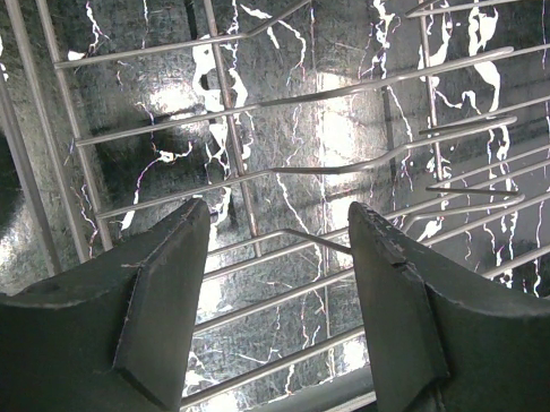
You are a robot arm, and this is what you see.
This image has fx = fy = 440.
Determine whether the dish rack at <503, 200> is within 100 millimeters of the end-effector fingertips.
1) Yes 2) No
2)
